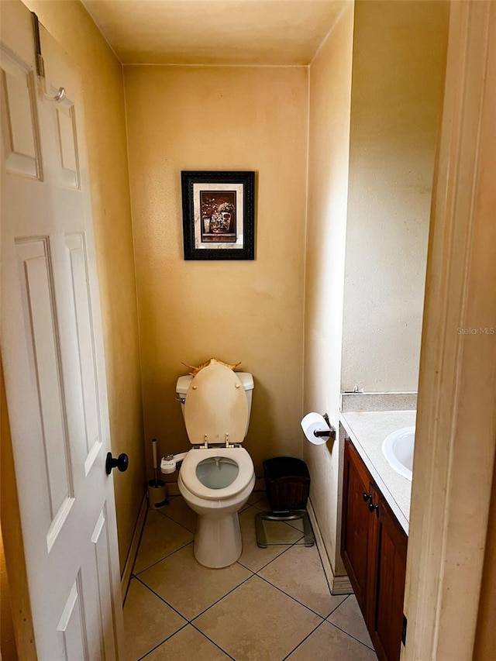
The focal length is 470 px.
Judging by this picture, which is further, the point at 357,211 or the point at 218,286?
the point at 218,286

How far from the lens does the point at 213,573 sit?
2.30 m

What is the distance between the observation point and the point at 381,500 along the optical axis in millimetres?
1518

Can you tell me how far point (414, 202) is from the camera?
6.14 feet

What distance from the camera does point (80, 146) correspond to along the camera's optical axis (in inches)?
48.6

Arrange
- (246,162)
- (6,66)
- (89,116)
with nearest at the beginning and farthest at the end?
(6,66), (89,116), (246,162)

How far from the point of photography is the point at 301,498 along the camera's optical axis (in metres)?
2.67

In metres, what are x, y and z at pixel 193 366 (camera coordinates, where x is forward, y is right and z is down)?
(2.75, -0.32, 0.21)

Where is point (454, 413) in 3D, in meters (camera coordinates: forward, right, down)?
(0.70, 0.31, 0.12)

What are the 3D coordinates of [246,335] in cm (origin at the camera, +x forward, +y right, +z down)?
(273, -1, 3)

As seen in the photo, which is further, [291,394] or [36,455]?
[291,394]

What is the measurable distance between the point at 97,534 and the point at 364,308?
1287 mm

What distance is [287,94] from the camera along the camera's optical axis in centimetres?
246

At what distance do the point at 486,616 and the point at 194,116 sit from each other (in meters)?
2.42

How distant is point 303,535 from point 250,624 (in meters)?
0.62

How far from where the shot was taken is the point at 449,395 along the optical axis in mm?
698

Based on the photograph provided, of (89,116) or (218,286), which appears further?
(218,286)

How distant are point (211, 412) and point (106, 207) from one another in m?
1.19

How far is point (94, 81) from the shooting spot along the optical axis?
1.86 m

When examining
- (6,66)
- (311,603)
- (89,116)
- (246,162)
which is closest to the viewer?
(6,66)

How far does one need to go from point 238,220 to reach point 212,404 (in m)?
1.01

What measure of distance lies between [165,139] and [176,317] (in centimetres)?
95

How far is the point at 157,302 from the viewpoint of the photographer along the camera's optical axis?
8.70 ft
